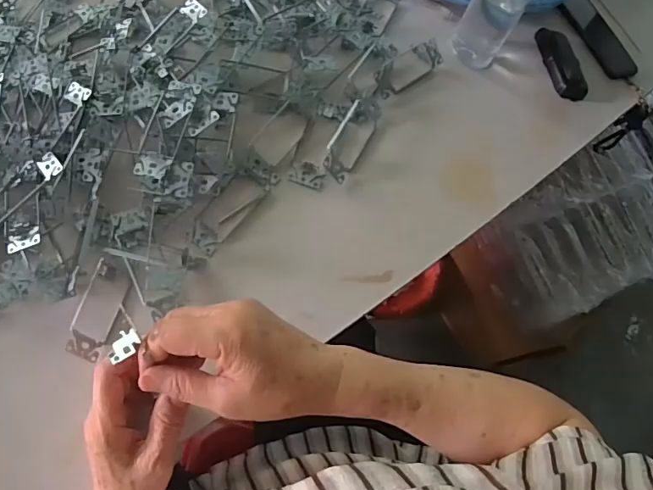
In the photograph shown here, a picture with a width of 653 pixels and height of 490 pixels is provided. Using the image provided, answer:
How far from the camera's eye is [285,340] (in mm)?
344

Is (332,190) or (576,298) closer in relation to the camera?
(332,190)

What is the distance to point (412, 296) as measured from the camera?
104.6 centimetres

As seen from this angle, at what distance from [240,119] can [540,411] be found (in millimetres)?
392

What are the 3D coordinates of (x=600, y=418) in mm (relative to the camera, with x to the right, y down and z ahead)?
(877, 501, 1400)

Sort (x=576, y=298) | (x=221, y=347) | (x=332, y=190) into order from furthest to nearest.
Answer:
(x=576, y=298), (x=332, y=190), (x=221, y=347)

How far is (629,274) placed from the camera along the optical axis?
30.74 inches

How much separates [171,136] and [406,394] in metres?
0.323

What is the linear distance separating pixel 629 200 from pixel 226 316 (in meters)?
0.858

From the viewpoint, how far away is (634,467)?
274 millimetres

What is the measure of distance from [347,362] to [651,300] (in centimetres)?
142.3

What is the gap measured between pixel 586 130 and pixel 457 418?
445 mm

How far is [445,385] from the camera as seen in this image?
0.377m

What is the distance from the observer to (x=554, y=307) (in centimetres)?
76.9

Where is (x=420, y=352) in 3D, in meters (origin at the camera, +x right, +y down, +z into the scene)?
(0.291, 0.320, 1.545)

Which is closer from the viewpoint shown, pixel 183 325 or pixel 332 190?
pixel 183 325

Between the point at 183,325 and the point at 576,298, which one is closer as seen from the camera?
the point at 183,325

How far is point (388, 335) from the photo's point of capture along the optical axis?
149.6 centimetres

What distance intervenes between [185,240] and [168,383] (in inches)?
6.69

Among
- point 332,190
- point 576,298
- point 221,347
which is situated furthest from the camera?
point 576,298

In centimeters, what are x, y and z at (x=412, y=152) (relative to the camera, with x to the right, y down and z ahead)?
(9.2, -9.9, 54.6)

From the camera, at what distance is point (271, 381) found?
1.090ft

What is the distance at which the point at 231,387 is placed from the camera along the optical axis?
327 millimetres
